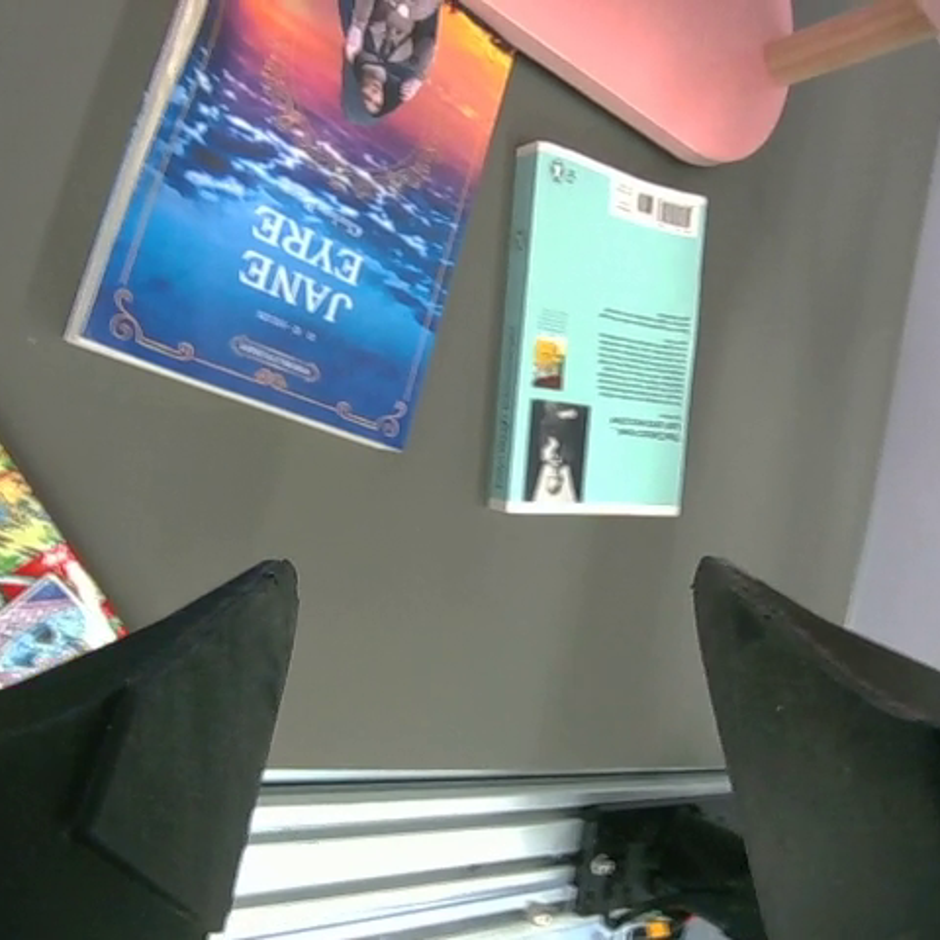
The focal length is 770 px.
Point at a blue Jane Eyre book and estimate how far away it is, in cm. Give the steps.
Location: (275, 249)
Opposite edges: (133, 133), (461, 239)
Span in pixels = √((461 - 133)² + (239 - 133)²) = 345 px
Physical span ≈ 14.9 cm
Distance from the camera = focal length · physical span / span in pixels = 770 · 14.9 / 345 = 33.3 cm
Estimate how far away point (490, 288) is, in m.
0.411
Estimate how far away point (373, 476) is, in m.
0.377
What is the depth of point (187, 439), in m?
0.320
